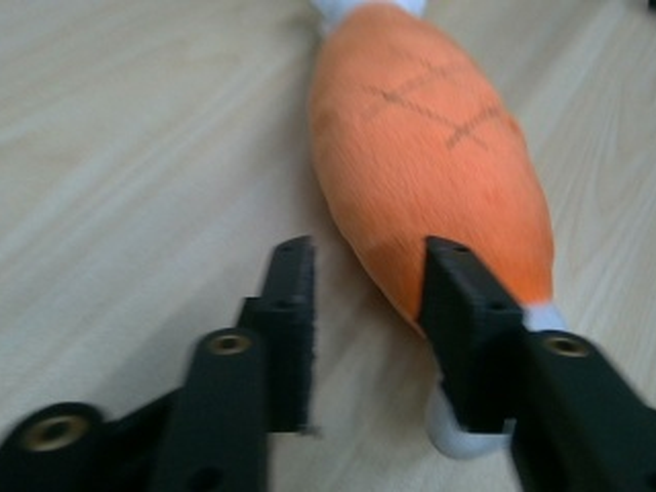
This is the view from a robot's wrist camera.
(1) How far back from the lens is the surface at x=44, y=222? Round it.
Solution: Seen from the camera, the surface at x=44, y=222 lies at a depth of 0.14 m.
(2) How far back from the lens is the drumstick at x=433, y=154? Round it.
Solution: Seen from the camera, the drumstick at x=433, y=154 lies at a depth of 0.11 m.
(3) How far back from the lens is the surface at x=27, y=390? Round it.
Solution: Seen from the camera, the surface at x=27, y=390 lies at a depth of 0.12 m.
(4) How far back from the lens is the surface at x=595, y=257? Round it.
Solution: Seen from the camera, the surface at x=595, y=257 lies at a depth of 0.19 m.
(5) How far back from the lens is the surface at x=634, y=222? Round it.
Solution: Seen from the camera, the surface at x=634, y=222 lies at a depth of 0.21 m.
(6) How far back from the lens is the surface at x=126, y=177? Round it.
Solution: Seen from the camera, the surface at x=126, y=177 lies at a depth of 0.16 m.
